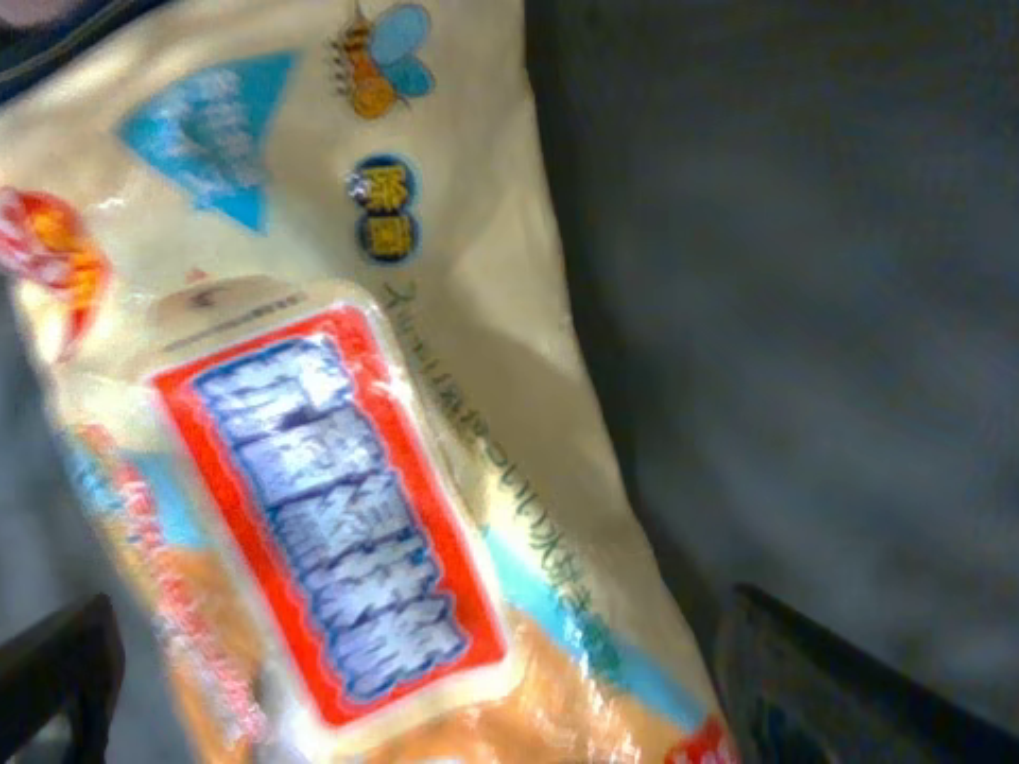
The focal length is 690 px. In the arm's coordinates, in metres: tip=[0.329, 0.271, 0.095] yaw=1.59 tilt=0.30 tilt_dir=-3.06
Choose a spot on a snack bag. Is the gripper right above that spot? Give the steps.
Snack bag: pixel (249, 200)
Where the gripper would land: (424, 522)
Gap right in the picture ≈ -0.028 m
Gap up in the picture ≈ 0.060 m
Picture right, in the arm's axes = (cos(yaw), sin(yaw)) = (cos(1.59), sin(1.59)) = (-0.019, 1.000)
Picture up, in the arm's axes = (-sin(yaw), cos(yaw)) = (-1.000, -0.019)
Move = gap right * picture right + gap up * picture up = -0.028 * (-0.019, 1.000) + 0.060 * (-1.000, -0.019) = (-0.059, -0.029) m
Target = tip + move = (0.329, 0.271) + (-0.059, -0.029) = (0.270, 0.242) m
Distance to move = sqrt((-0.059)^2 + (-0.029)^2) = 0.066 m
Lined up (within 0.02 m)? 0.066 >= 0.02, so no
